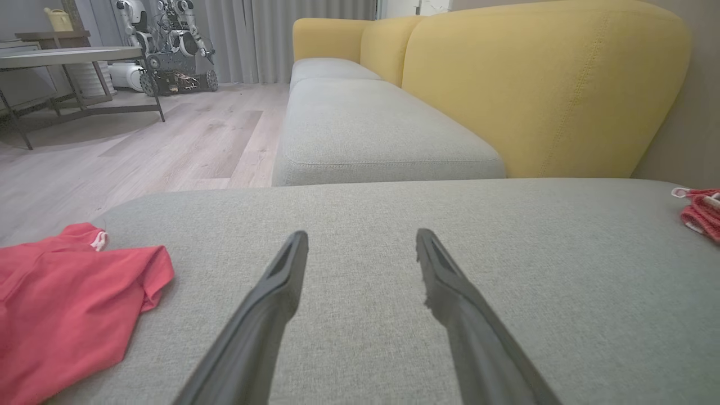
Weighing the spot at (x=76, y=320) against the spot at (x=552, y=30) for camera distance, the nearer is the spot at (x=76, y=320).
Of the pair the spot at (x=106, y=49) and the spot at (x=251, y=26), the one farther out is the spot at (x=251, y=26).
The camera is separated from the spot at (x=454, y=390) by 17 cm.
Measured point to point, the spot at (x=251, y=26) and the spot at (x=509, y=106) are 335 cm apart.
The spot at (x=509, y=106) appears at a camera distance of 71 cm.
